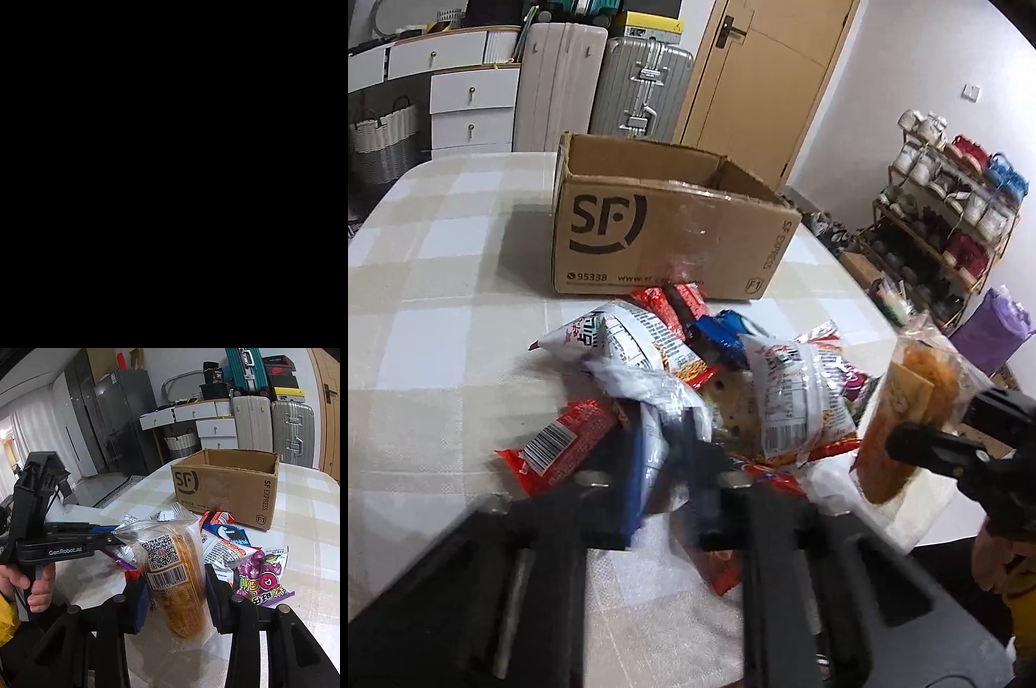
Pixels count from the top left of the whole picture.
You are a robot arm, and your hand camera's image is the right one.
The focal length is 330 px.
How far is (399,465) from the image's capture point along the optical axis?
135 millimetres

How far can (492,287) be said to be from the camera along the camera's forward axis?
0.258 metres

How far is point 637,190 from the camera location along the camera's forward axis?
0.713ft

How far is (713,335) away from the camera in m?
0.237

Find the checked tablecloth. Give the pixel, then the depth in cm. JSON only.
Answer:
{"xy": [410, 317], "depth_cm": 20.4}

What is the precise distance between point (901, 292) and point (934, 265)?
0.774m

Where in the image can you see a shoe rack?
(955,223)

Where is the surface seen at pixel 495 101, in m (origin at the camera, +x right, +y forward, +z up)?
(-0.841, 0.937, 1.066)

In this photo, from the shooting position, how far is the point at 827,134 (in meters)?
2.322

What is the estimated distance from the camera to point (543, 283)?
0.282 m

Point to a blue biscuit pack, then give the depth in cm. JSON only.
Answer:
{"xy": [722, 329], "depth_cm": 24.3}

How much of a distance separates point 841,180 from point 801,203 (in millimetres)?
465

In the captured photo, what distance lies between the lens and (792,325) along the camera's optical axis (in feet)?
1.130

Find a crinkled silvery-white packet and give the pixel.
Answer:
(659,403)

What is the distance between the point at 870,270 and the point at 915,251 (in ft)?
1.379

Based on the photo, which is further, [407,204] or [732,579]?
[407,204]

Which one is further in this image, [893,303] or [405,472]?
[893,303]

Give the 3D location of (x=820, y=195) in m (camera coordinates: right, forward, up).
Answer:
(1.179, 2.568, 1.311)

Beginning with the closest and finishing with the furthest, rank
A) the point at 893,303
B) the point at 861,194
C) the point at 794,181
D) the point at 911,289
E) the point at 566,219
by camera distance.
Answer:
the point at 566,219
the point at 893,303
the point at 911,289
the point at 861,194
the point at 794,181

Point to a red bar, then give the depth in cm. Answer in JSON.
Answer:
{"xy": [563, 445], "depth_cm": 16.2}

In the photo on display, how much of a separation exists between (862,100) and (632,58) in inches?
80.75

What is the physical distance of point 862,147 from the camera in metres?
2.050

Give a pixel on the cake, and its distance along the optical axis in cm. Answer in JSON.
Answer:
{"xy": [907, 403], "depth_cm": 12.7}
